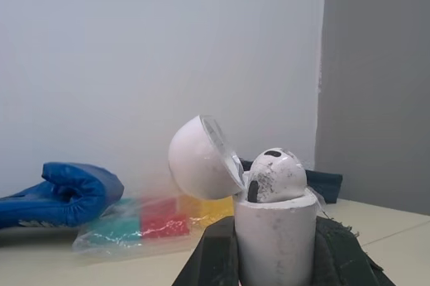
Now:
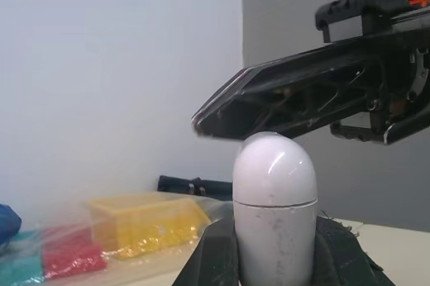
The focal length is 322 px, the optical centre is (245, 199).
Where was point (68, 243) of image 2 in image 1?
[162, 208]
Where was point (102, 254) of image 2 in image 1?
[190, 219]
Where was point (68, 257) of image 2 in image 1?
[162, 219]
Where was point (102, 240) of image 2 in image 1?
[190, 207]
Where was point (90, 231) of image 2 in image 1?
[179, 199]
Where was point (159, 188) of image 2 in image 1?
hidden
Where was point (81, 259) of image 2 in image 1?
[173, 221]
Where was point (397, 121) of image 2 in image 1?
moved
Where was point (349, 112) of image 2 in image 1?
moved
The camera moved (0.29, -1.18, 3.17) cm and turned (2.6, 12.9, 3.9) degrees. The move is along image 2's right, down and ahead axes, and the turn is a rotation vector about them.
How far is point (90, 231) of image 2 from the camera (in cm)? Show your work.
Same point in image 1: (179, 199)
Lens distortion: small
Corrected for the turn = (179, 199) rotated by (-2.6, -12.9, -3.9) degrees = (99, 222)
Parallax in x = 99 - 90 = 9 px, too small to triangulate
Depth ≈ 48.9 cm
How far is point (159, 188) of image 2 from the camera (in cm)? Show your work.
Same point in image 1: hidden, so can't triangulate
Depth ≈ 72.0 cm
